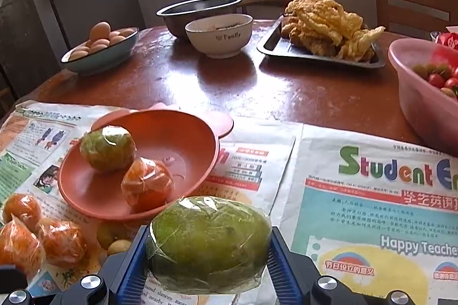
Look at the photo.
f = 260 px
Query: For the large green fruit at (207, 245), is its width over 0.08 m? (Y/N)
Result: N
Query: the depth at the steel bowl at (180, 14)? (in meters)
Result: 0.437 m
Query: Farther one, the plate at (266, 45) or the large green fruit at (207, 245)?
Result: the plate
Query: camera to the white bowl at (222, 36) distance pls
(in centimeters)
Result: 35.5 cm
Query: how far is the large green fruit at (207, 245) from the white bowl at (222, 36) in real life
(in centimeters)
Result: 34.8 cm
